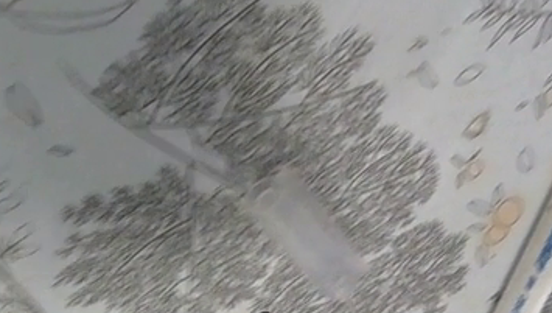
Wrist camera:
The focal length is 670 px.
The estimated depth of the spot at column 227, row 182 from the camera is 15cm.
As the crow flies, the spot at column 470, row 136 to the spot at column 422, row 53 is 3cm.
The estimated depth of the spot at column 27, row 8 from the camera is 12cm.
The real-world distance between the spot at column 145, row 47 and the spot at column 403, row 70 is approximately 6cm.
